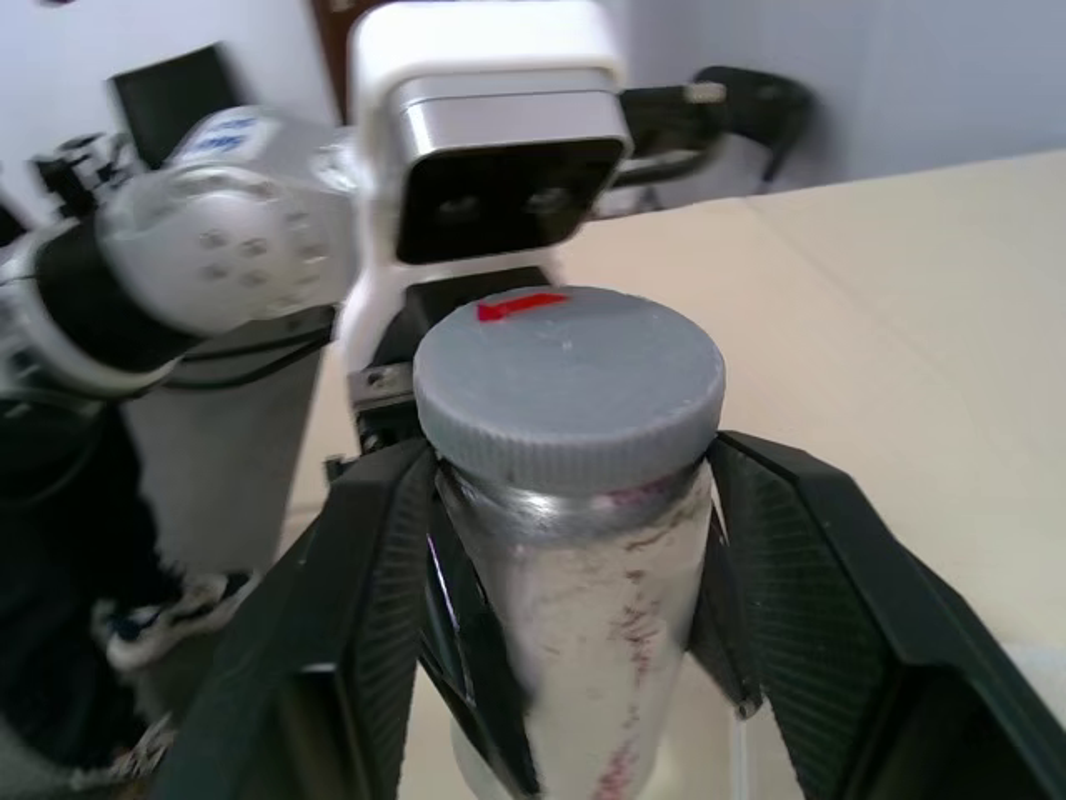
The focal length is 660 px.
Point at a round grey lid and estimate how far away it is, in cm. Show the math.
Location: (560, 390)
Endpoints: (415, 390), (723, 390)
Size in the image = 723 - 415 = 308 px
True size ~ 4.4 cm
Depth = focal length * true size / size in the image = 660 * 4.4 / 308 = 9.4 cm
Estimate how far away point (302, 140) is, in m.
0.20
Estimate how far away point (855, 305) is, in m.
0.48
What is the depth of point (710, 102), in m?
0.13
